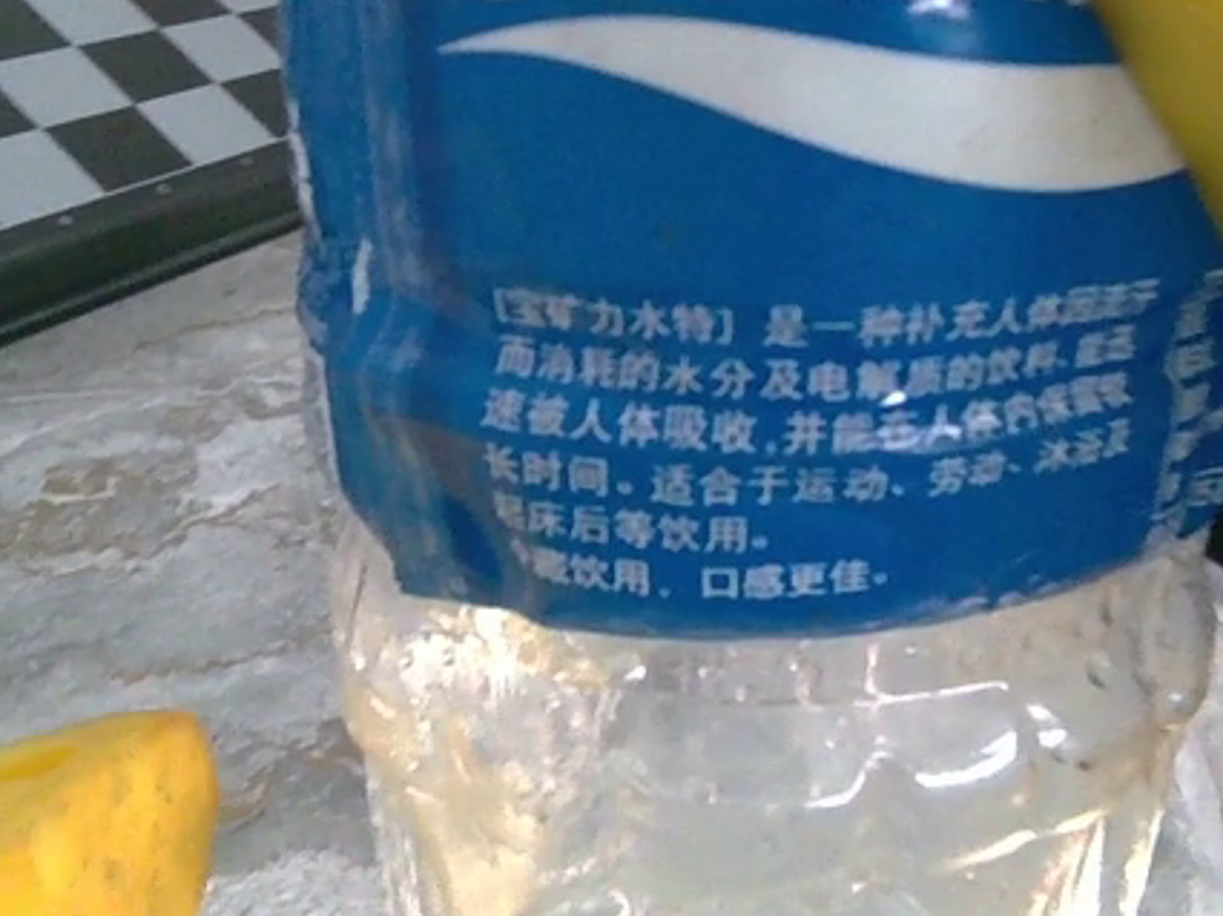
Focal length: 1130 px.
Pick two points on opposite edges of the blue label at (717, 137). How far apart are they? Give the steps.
Real span ≈ 4.4 cm
Opposite edges: (301, 167), (1140, 108)
Apparent span = √((1140 − 301)² + (167 − 108)²) = 841 px
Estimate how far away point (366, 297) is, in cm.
6.1
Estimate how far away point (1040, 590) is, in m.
0.062
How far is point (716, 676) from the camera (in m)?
0.072
